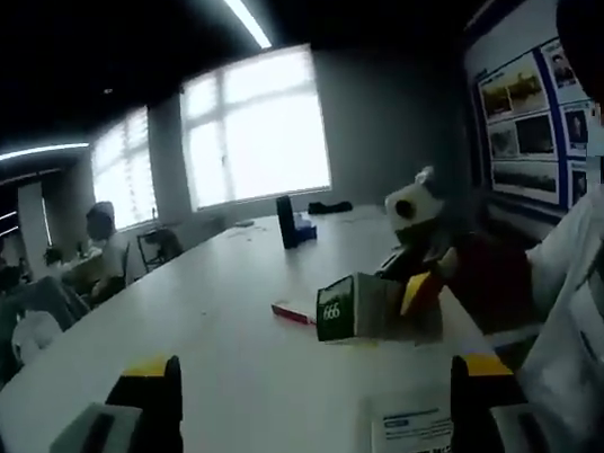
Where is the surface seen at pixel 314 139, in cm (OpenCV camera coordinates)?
(12.3, -92.0, 240.2)

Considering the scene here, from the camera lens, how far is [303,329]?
436 millimetres

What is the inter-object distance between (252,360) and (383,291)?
0.29m

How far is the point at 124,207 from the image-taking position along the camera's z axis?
10.086 feet

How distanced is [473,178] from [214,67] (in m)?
3.22

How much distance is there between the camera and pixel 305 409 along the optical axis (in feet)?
0.81

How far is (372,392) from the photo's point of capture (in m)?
0.26

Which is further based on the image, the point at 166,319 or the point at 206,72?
the point at 206,72

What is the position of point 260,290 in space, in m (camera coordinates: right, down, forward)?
(-0.118, 0.177, 0.650)

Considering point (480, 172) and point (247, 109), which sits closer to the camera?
point (480, 172)

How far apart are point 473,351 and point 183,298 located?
30.04 inches

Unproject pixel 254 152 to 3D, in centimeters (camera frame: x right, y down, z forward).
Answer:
(-54.3, -83.0, 256.8)

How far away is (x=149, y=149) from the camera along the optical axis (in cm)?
275.4

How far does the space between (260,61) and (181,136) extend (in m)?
1.32

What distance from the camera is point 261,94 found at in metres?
2.40

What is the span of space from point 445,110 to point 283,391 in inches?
106.15

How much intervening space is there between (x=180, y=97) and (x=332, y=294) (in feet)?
10.95

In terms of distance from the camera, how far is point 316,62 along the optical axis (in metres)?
2.18

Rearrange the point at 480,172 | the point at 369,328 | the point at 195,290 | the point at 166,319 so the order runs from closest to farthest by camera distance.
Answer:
the point at 369,328 → the point at 166,319 → the point at 195,290 → the point at 480,172

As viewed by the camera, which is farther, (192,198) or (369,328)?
(192,198)

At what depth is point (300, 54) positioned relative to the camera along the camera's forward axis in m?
2.21

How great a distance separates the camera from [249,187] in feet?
8.75

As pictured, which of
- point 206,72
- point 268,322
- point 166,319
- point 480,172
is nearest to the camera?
point 268,322
